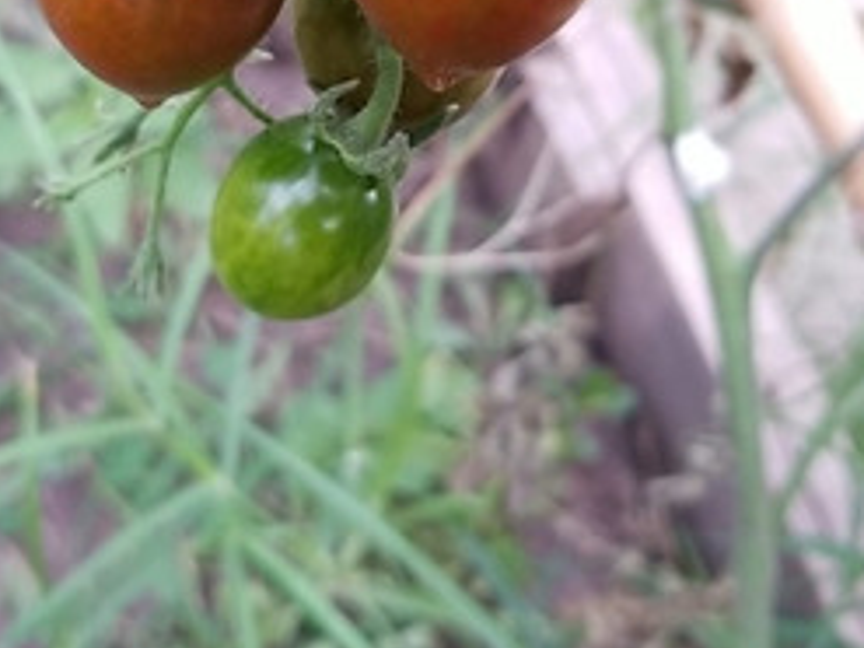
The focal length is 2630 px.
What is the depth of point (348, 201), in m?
0.308
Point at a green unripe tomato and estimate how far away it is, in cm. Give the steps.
Pixel: (299, 225)
Opposite edges: (299, 117), (299, 316)
Span in the image = 316 - 117 = 199 px
Actual span ≈ 2.4 cm
Distance = focal length × actual span / span in the image = 2630 × 2.4 / 199 = 31.7 cm
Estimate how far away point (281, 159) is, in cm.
31.0
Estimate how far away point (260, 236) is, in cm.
31.5
